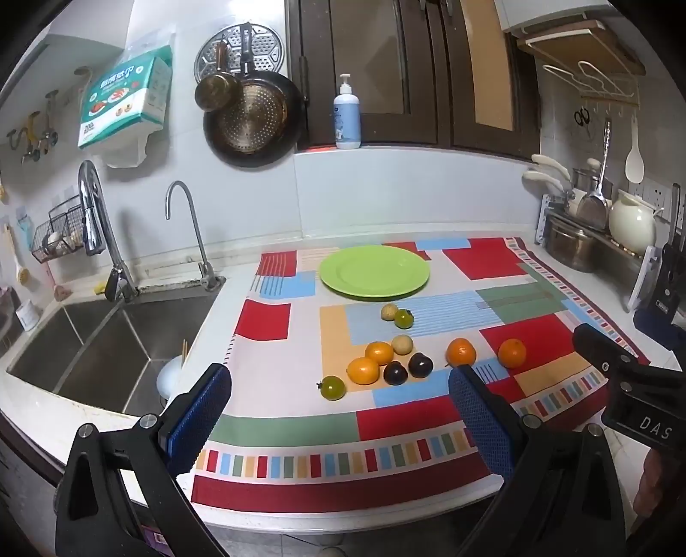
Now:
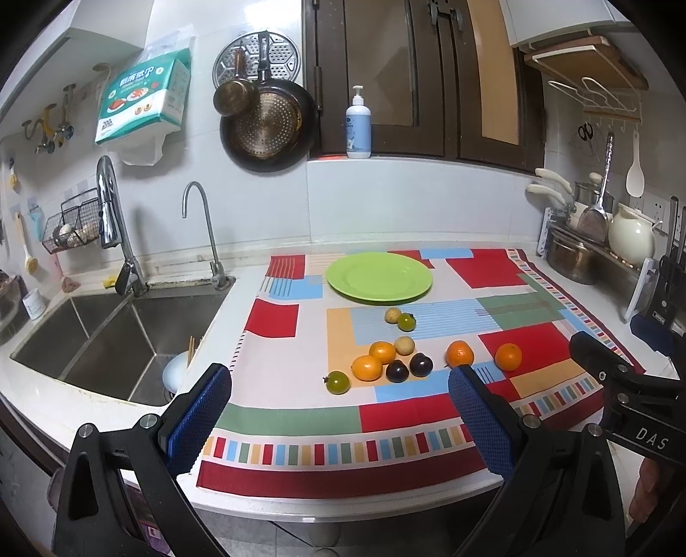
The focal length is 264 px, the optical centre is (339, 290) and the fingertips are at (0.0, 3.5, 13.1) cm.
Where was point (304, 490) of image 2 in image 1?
[301, 504]
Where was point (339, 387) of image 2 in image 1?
[334, 392]
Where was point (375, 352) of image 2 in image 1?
[371, 353]
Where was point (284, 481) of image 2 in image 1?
[280, 495]
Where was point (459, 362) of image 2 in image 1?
[460, 362]
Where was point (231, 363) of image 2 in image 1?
[226, 365]
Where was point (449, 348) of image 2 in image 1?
[450, 347]
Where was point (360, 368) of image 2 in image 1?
[356, 371]
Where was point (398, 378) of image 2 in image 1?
[396, 381]
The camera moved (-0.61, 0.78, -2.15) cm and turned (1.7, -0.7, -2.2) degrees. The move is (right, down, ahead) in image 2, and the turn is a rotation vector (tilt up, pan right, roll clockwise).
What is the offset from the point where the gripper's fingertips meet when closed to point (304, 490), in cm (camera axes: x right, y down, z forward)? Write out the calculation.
In image 1: (301, 504)
Lens distortion: too large to triangulate
Depth by eye ~ 19.1 cm
Right of the camera ~ -3.3 cm
Down from the camera ~ 18.5 cm
Offset = (right, down, depth) - fingertips = (-3.3, 18.5, 19.1) - (0.0, 3.5, 13.1) = (-3.3, 15.0, 6.0) cm
Would the fingertips close on that exact spot? no
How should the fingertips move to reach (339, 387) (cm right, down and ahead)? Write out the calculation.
In image 1: (334, 392)
Lens distortion: too large to triangulate
Depth by eye ~ 29.3 cm
Right of the camera ~ 0.0 cm
Down from the camera ~ 11.2 cm
Offset = (right, down, depth) - fingertips = (0.0, 11.2, 29.3) - (0.0, 3.5, 13.1) = (0.0, 7.7, 16.2) cm
Would the fingertips close on that exact spot? no
